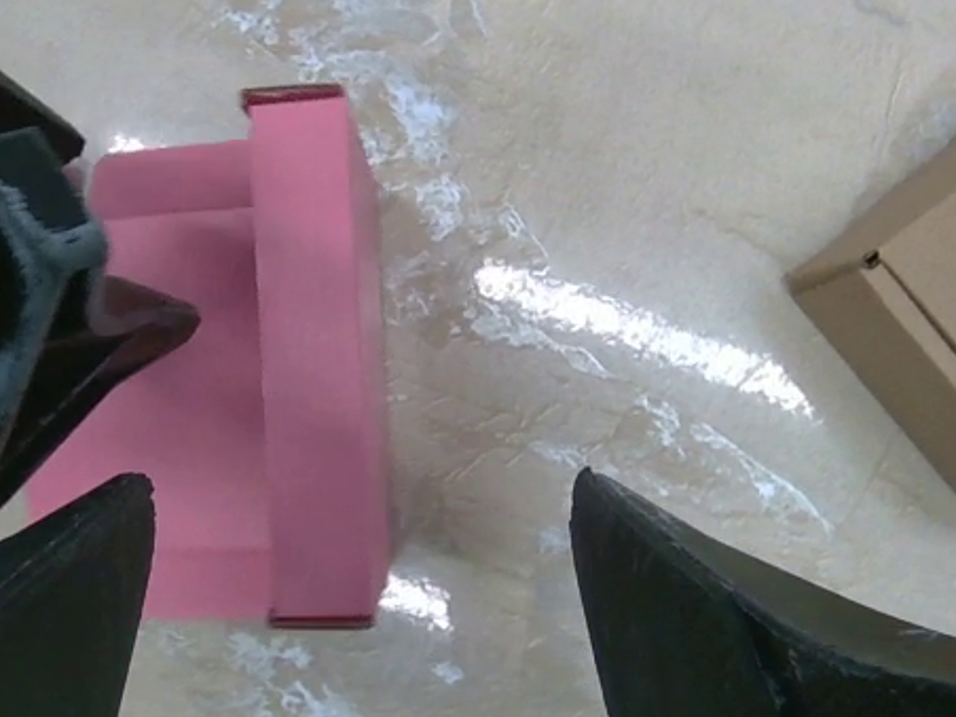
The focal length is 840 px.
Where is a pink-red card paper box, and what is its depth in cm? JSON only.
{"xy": [206, 428], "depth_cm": 28.0}
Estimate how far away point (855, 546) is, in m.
0.250
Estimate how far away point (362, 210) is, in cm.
22.3
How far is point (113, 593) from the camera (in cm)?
12.3
